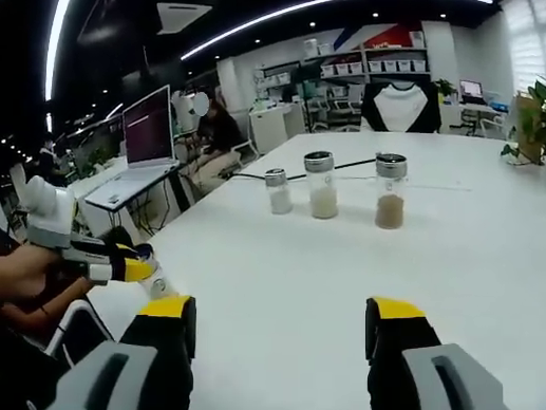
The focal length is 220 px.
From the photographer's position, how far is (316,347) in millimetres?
210

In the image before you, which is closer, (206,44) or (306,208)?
(306,208)

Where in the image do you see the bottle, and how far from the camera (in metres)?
(158, 284), 0.284 metres

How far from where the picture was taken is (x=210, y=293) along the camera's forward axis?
1.037ft

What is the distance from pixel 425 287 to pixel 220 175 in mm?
2071

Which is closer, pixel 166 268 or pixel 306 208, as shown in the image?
pixel 166 268

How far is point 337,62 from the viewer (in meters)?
4.081

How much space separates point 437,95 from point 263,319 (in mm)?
1205

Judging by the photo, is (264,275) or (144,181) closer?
(264,275)

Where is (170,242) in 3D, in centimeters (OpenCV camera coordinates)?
(-23.5, 8.7, 46.8)

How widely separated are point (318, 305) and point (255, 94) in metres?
5.932

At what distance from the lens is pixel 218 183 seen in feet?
6.910

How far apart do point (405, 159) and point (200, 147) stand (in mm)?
2142

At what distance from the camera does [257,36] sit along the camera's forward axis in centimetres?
431.5

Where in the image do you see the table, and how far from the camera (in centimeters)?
(315, 275), 31.1 centimeters

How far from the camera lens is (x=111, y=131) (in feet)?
12.921

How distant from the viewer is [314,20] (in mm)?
3704

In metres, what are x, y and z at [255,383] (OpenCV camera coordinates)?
(-0.021, 0.191, 0.181)

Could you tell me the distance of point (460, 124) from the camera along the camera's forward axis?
2.644 metres
